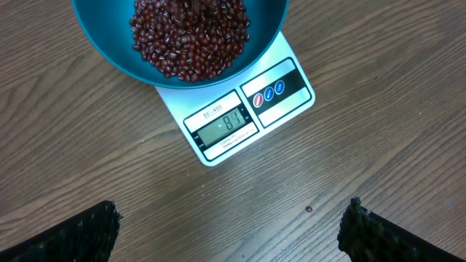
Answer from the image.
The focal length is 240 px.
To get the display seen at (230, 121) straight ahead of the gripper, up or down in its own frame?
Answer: It's down in the gripper's frame.
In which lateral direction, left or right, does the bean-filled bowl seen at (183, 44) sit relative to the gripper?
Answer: From what I can see, left.
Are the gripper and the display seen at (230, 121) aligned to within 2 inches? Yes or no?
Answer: yes
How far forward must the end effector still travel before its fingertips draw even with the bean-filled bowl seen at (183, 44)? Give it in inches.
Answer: About 6.5 inches along the axis.
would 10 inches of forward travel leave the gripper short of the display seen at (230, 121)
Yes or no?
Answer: no
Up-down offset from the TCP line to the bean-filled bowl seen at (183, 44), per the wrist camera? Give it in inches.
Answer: You need 1.9 inches up.
